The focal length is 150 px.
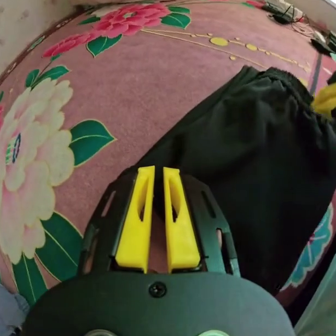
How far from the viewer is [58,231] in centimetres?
19.7

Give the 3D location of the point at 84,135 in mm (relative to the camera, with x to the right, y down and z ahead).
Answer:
(-150, -58, 250)

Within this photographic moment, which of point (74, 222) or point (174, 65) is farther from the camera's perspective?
point (174, 65)

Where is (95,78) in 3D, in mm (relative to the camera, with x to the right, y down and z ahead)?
(-169, -215, 307)

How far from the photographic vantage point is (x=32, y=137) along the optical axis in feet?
0.919

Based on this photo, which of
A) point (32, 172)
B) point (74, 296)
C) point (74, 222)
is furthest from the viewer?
point (32, 172)

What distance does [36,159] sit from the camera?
254 mm

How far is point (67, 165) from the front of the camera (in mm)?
234

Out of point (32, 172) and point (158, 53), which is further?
point (158, 53)

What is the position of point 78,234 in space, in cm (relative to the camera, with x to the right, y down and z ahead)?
(-13.1, 9.8, 19.2)

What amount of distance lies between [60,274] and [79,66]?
1.637ft

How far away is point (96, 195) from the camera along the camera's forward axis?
0.685 ft

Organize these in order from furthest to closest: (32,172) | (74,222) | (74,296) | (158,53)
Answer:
(158,53) > (32,172) > (74,222) > (74,296)

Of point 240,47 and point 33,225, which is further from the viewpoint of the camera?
point 240,47

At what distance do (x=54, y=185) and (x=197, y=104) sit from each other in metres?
0.282

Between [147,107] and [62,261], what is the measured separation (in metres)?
0.291

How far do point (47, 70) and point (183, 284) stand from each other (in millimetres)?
675

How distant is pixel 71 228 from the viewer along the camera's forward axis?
19.7 cm

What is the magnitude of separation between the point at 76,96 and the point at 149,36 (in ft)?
0.872

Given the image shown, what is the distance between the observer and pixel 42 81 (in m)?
0.365

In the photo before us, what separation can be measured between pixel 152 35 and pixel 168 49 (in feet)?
0.354

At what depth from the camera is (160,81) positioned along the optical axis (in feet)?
0.885

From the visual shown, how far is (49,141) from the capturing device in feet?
0.861
